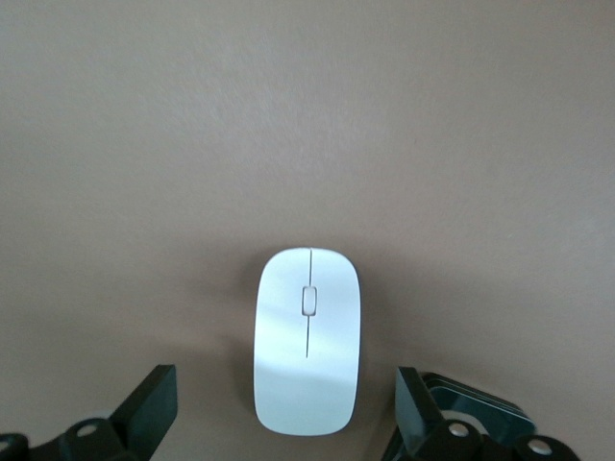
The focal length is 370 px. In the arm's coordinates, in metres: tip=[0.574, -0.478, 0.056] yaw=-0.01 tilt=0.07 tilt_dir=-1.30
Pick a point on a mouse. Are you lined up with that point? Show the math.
Mouse: at (308, 300)
Where the gripper would land: (290, 336)
Error right in the image ≈ 0.011 m
Error up in the image ≈ 0.020 m
Image right, in the arm's axes = (cos(yaw), sin(yaw)) = (cos(-0.01), sin(-0.01)) = (1.000, -0.010)
Image up, in the arm's axes = (-sin(yaw), cos(yaw)) = (0.010, 1.000)
Move = error right × image right + error up × image up = 0.011 × (1.000, -0.010) + 0.020 × (0.010, 1.000) = (0.011, 0.020) m
New position = tip + move = (0.574, -0.478) + (0.011, 0.020) = (0.585, -0.458) m
Distance to move = √(0.011² + 0.020²) = 0.023 m
Lined up (within 0.02 m)? 0.023 ≥ 0.02, so no
